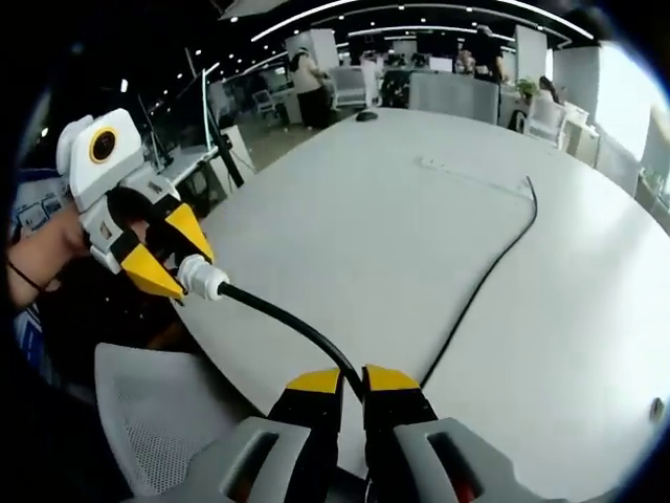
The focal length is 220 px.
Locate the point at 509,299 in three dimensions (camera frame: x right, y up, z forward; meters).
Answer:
(0.228, -0.054, 0.244)

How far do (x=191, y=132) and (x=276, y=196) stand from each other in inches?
15.24

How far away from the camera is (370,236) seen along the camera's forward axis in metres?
0.362

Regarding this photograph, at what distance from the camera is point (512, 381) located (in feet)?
0.579

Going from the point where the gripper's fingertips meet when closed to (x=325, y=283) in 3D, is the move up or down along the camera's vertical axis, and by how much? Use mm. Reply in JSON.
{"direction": "up", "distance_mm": 29}

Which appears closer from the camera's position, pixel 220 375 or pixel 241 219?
pixel 220 375

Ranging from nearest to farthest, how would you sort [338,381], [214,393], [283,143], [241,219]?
1. [338,381]
2. [214,393]
3. [241,219]
4. [283,143]

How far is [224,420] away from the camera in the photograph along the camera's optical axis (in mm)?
205

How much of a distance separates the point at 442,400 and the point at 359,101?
2.850m

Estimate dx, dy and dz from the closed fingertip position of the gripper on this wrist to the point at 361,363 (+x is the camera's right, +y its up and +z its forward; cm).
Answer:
(1.5, -5.7, 11.1)

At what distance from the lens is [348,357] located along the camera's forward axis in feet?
0.799

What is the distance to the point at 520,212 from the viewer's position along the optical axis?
1.120 feet

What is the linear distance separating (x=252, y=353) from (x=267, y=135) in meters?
4.341

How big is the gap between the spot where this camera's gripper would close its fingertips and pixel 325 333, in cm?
14.9

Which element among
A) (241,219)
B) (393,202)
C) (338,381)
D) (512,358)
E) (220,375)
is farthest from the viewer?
(241,219)

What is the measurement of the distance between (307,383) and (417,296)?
225 millimetres

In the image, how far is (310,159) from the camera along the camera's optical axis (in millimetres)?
607

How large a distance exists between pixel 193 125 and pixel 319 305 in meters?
0.629

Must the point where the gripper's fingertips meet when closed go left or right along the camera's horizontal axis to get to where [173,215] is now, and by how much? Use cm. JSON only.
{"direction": "left", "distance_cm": 12.6}

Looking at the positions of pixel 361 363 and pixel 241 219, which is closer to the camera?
pixel 361 363

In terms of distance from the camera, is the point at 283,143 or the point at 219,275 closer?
the point at 219,275

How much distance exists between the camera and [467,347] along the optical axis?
0.221 meters

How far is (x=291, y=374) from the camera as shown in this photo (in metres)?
0.239

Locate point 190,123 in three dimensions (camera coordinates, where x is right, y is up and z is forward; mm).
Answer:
(-472, 417, 450)

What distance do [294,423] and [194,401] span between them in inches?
11.53

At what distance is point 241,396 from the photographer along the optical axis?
9.65 inches

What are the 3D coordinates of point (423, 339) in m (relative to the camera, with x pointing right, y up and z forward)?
(0.093, -0.094, 0.242)
